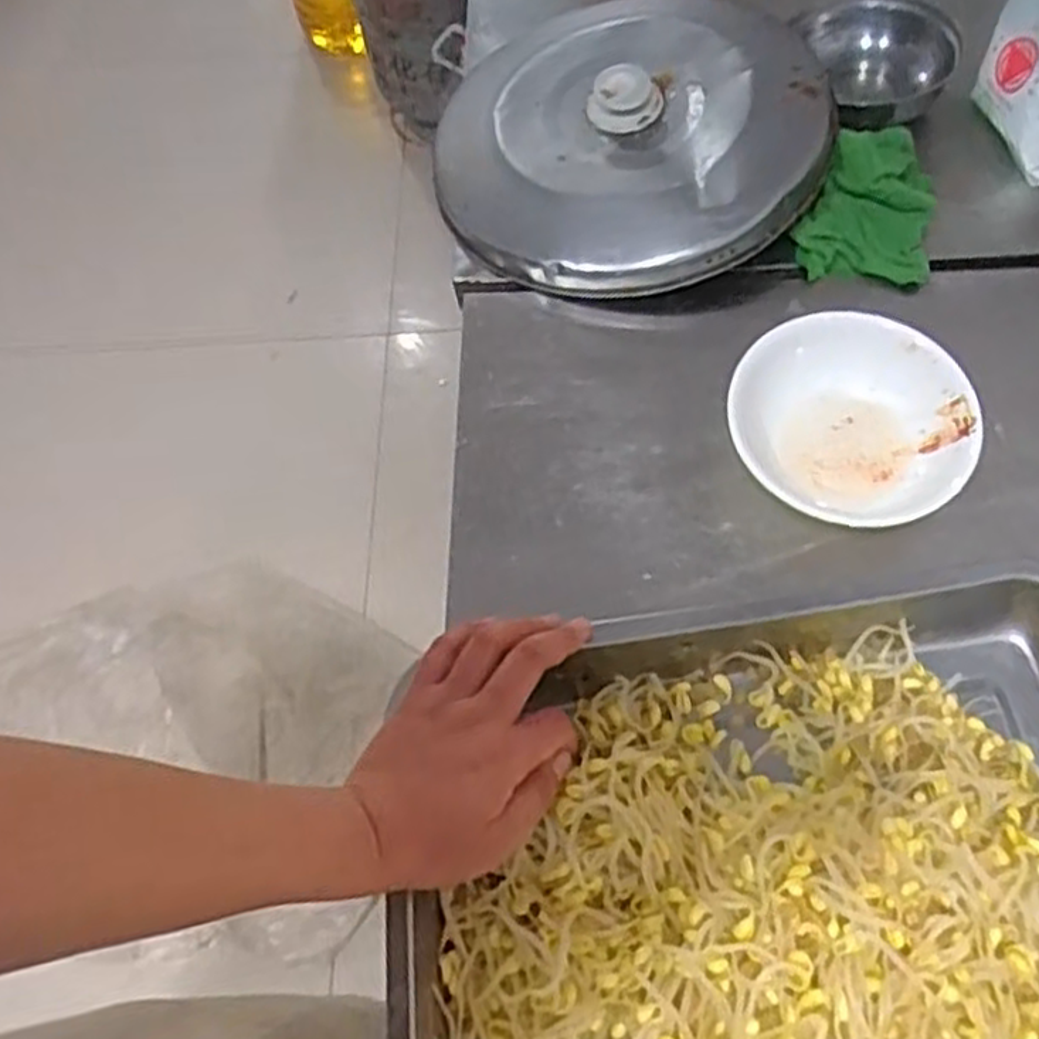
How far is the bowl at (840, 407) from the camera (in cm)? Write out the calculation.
Opposite edges: (725, 415), (983, 415)
Actual size ≈ 16.4 cm
Size in the image = 983 − 725 = 258 px
Focal length ≈ 950 px
Depth = focal length × actual size / size in the image = 950 × 16.4 / 258 = 60.4 cm
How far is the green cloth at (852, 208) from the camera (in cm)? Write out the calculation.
Opposite edges: (900, 126), (900, 288)
Actual size ≈ 12.6 cm
Size in the image = 288 − 126 = 162 px
Depth = focal length × actual size / size in the image = 950 × 12.6 / 162 = 73.9 cm
